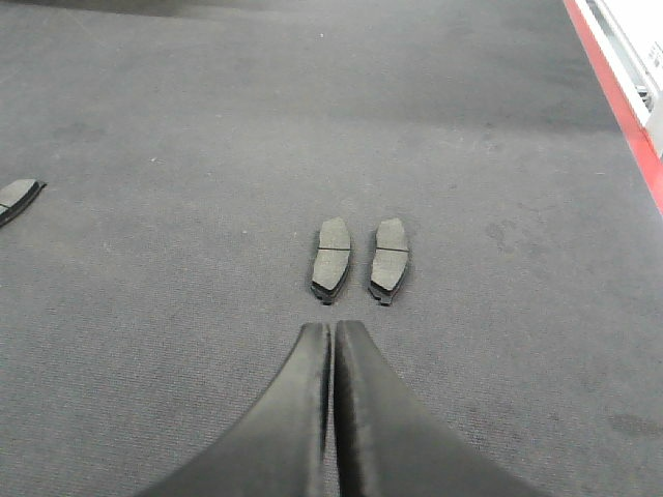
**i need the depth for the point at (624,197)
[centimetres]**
Roughly 60.7 centimetres.

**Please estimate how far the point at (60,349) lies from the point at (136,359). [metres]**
Roughly 0.068 metres.

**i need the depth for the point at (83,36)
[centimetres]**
Roughly 88.2 centimetres.

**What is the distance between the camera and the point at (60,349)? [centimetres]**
Roughly 44.8 centimetres.

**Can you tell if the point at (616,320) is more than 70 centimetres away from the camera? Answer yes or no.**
No.

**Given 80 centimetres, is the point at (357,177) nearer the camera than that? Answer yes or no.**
Yes.

